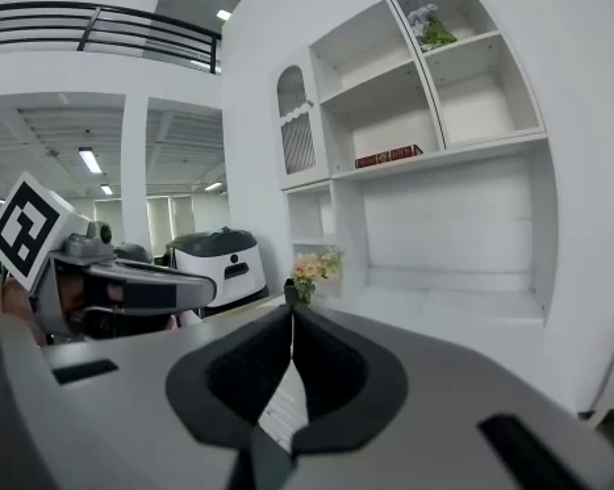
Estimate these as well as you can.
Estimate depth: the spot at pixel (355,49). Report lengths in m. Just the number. 0.66
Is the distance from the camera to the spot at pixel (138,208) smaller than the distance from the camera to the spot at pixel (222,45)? yes
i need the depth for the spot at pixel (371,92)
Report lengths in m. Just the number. 0.62
